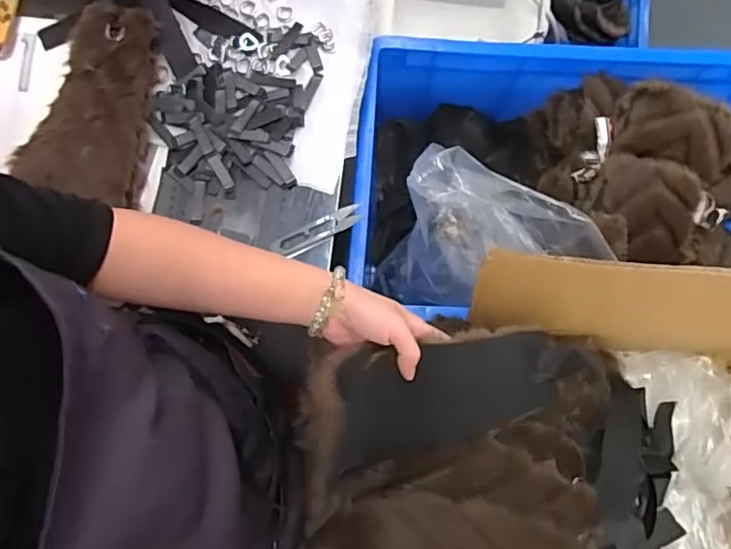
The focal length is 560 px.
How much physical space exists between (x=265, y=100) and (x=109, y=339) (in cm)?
36.5

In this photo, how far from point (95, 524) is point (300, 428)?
13.46 inches

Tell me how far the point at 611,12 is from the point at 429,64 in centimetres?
79.5

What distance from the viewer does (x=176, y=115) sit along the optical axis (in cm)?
59.7

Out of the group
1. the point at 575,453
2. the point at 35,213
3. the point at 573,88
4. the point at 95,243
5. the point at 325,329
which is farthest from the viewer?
the point at 573,88

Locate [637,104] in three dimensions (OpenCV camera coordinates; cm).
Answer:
(31.6, -19.7, 64.5)

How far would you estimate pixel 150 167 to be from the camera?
59.7 cm

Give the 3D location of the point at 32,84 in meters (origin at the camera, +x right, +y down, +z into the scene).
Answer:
(-0.373, -0.213, 0.622)

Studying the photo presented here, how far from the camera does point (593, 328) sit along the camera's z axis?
1.991ft

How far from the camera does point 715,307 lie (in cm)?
55.0

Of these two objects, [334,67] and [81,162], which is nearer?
[81,162]

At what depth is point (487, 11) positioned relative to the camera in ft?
2.565

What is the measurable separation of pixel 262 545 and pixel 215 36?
1.776 feet

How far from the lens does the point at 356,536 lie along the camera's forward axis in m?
0.423

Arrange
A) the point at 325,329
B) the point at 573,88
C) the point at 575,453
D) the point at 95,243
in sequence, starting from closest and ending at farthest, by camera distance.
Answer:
the point at 95,243
the point at 325,329
the point at 575,453
the point at 573,88

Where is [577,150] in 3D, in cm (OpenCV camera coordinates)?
(27.5, -16.2, 72.1)

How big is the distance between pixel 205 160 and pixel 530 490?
0.455 metres

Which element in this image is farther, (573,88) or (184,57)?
(573,88)

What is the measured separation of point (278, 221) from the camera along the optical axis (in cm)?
58.3

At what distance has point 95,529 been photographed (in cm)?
27.0

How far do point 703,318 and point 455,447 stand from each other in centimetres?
30.3

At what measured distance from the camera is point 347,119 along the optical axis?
59.6 centimetres

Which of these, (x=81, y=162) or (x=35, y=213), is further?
(x=81, y=162)
